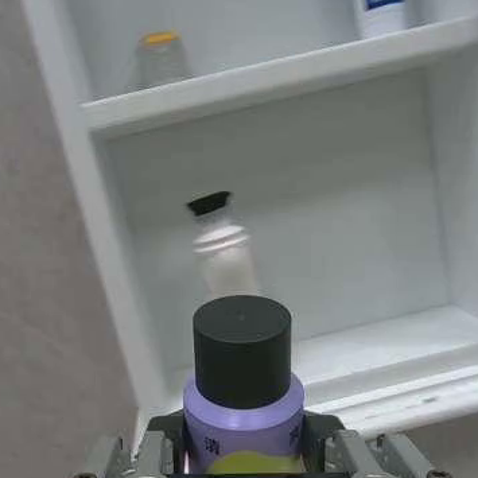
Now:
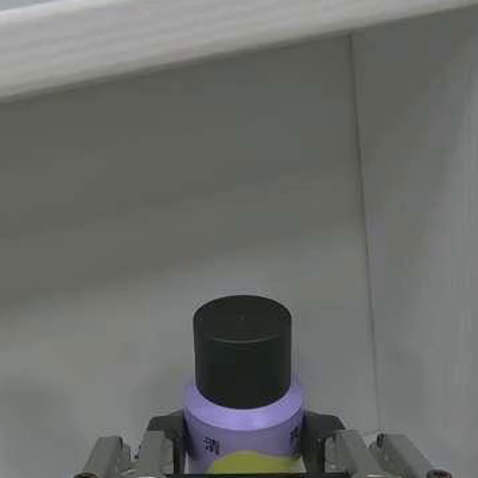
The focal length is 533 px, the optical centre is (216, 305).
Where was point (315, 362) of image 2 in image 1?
[408, 249]
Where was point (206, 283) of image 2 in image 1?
[346, 198]
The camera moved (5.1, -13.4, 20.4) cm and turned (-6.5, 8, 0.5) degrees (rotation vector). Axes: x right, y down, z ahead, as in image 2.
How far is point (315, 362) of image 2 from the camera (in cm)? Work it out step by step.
Same point in image 1: (408, 249)
Lens distortion: small
Corrected for the turn = (408, 249) rotated by (6.5, -8, -0.5) degrees = (329, 189)
Disparity in y = 189 - 362 = -173 px
Pixels from centre = 189 - 305 = -116 px
Depth = (focal length × move down - pixels from centre × move ahead) / disparity = (533 × (-13.4) - (-116) × 20.4) / (-173) = (-7142.2 - (-2366.4)) / (-173) = -4775.8 / (-173) = 27.6 cm
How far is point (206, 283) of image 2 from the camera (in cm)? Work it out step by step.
Same point in image 1: (346, 198)
Lens distortion: small
Corrected for the turn = (346, 198) rotated by (6.5, -8, -0.5) degrees = (271, 136)
Disparity in y = 136 - 283 = -147 px
Pixels from centre = 136 - 305 = -169 px
Depth = (focal length × move down - pixels from centre × move ahead) / disparity = (533 × (-13.4) - (-169) × 20.4) / (-147) = (-7142.2 - (-3447.6)) / (-147) = -3694.6 / (-147) = 25.1 cm
